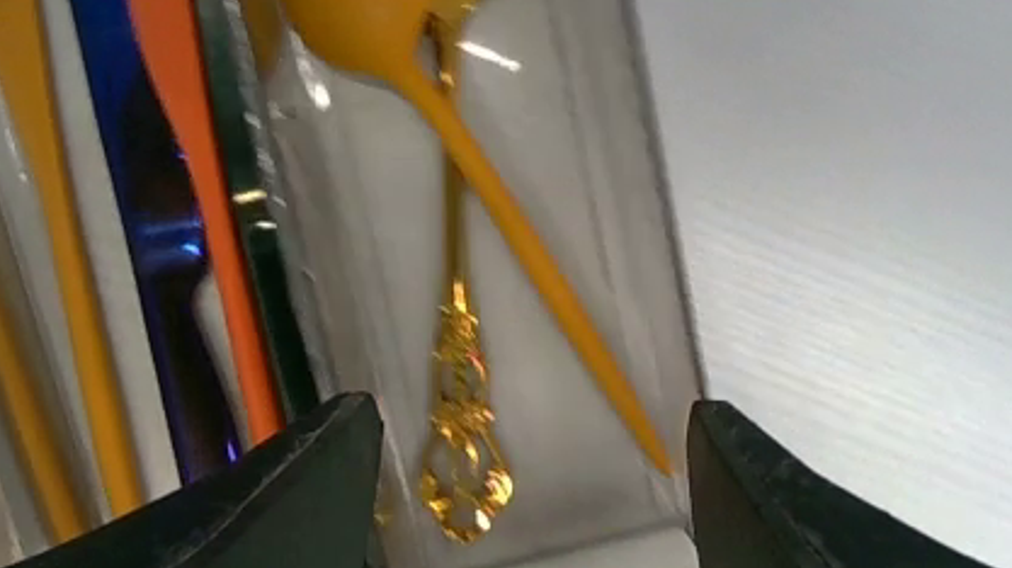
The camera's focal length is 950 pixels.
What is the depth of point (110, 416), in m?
0.25
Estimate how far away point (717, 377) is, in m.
0.27
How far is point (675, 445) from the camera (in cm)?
26.9
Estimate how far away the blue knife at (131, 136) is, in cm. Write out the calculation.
True span ≈ 1.7 cm
Edge pixels: (101, 143), (168, 128)
Apparent span = √((168 − 101)² + (143 − 128)²) = 69 px
Distance from the camera = focal length × true span / apparent span = 950 × 1.7 / 69 = 23.4 cm
